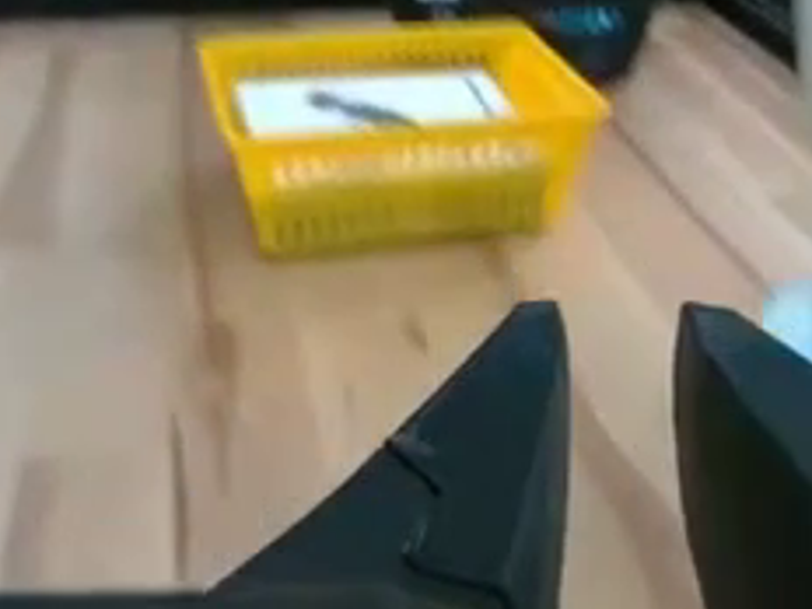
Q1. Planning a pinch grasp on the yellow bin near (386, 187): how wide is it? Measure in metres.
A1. 0.144 m

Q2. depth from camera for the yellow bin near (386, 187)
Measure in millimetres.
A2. 442 mm

